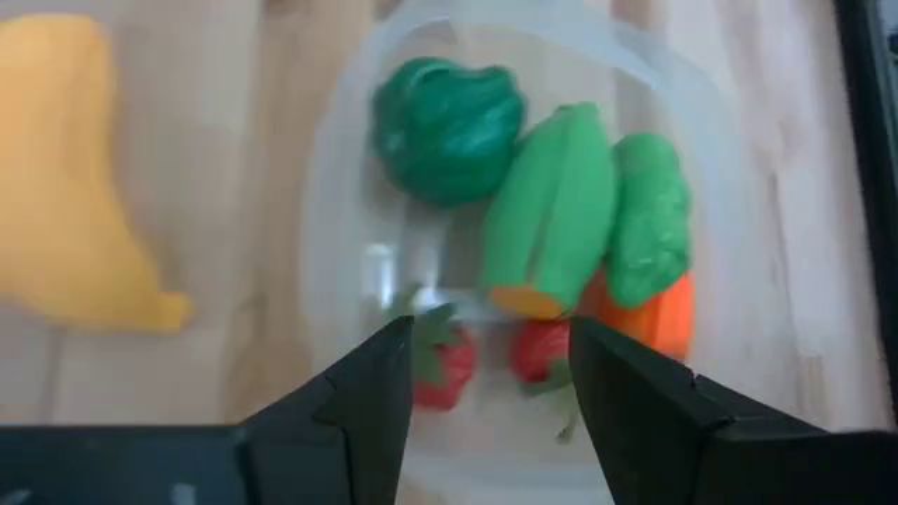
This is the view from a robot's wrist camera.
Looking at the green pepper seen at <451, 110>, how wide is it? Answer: 4.6cm.
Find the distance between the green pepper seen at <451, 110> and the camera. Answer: 14.5cm.
